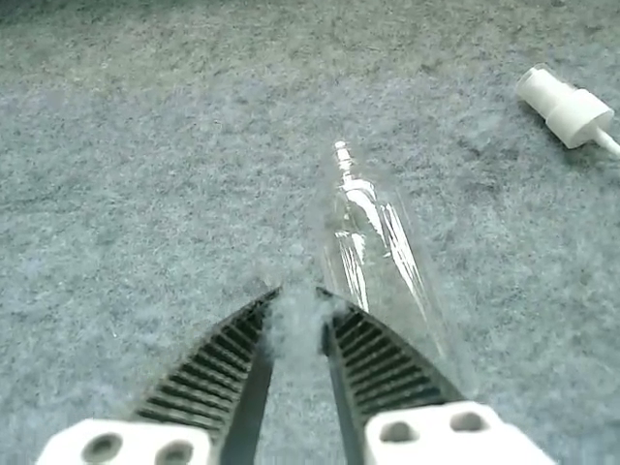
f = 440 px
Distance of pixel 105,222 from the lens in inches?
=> 8.5 inches
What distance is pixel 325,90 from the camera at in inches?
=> 9.5 inches
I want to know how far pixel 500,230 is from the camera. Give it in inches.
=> 7.7 inches
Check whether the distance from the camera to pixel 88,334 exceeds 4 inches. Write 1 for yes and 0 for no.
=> 1
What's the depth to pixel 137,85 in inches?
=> 10.2 inches
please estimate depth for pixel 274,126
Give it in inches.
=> 9.2 inches
